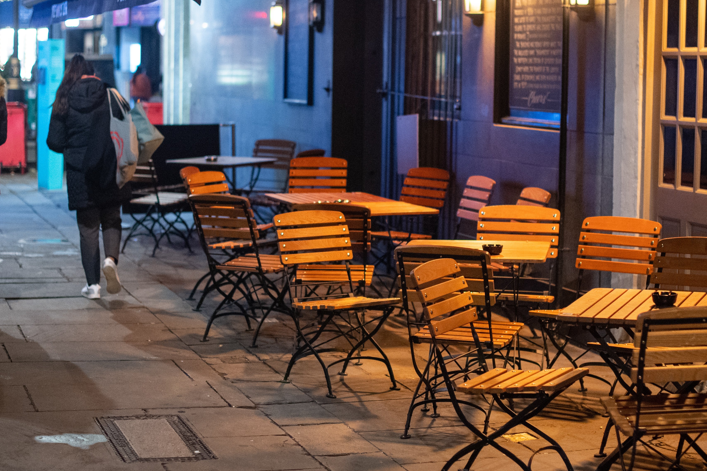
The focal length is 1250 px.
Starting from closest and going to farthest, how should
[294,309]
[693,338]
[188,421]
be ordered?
1. [693,338]
2. [188,421]
3. [294,309]

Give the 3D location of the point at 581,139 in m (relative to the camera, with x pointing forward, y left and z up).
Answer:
(9.48, -1.73, 0.73)

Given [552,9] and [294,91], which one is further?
[294,91]

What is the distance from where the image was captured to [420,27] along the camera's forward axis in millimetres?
12271

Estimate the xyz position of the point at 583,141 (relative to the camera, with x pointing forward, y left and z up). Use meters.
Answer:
(9.45, -1.75, 0.71)

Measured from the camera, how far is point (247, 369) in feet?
26.2

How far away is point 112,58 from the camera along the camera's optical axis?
131 feet

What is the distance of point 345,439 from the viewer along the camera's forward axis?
21.2 ft

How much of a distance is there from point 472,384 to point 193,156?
10278mm

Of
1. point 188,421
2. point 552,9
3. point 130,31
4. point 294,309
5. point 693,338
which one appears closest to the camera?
point 693,338

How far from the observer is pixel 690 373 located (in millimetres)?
5015

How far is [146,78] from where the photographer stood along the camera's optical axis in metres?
20.3

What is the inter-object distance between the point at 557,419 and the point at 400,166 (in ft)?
18.8

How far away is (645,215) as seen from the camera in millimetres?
8929

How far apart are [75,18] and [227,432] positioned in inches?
376

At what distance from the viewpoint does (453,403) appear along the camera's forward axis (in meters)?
5.89

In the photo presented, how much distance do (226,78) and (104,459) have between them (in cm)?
1226

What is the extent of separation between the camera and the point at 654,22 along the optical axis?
8765 mm

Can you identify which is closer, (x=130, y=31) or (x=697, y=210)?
(x=697, y=210)

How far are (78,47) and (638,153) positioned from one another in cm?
4415

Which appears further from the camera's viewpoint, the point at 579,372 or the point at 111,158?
the point at 111,158

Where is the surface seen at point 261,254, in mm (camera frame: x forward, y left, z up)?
(9826, 724, -150)

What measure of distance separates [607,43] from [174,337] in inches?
150
